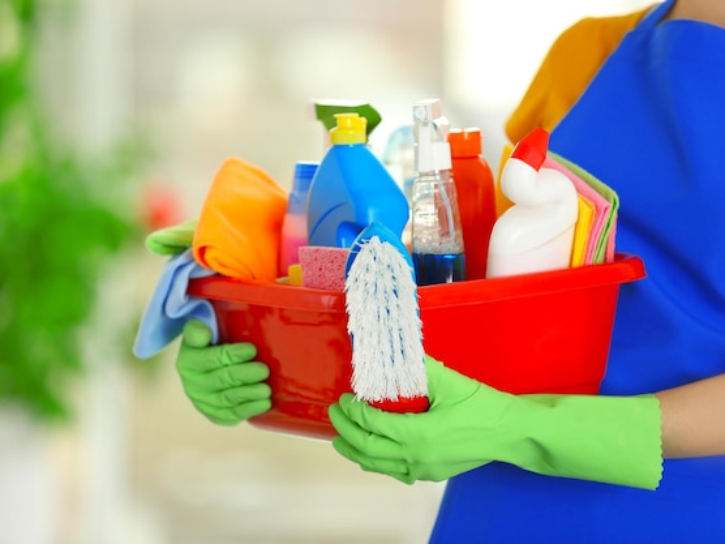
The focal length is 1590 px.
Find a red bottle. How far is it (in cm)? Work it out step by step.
Pixel: (473, 197)
Edge pixels: (467, 128), (480, 278)
Size in the image = √((480 - 467)² + (278 - 128)²) = 151 px
Physical size ≈ 14.9 cm
Distance from the camera = focal length × physical size / size in the image = 1590 × 14.9 / 151 = 156.9 cm
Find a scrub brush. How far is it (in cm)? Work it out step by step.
Pixel: (385, 322)
Edge pixels: (372, 223), (395, 411)
Size in the image = √((395 - 372)² + (411 - 223)²) = 189 px
Physical size ≈ 16.1 cm
Distance from the camera = focal length × physical size / size in the image = 1590 × 16.1 / 189 = 135.4 cm
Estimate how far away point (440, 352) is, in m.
1.433
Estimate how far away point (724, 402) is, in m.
1.486
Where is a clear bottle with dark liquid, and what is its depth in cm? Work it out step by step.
Pixel: (434, 202)
Edge pixels: (428, 101), (440, 282)
Size in the image = √((440 - 428)² + (282 - 101)²) = 181 px
Physical size ≈ 17.1 cm
Distance from the camera = focal length × physical size / size in the image = 1590 × 17.1 / 181 = 150.2 cm
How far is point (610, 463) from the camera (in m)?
1.452
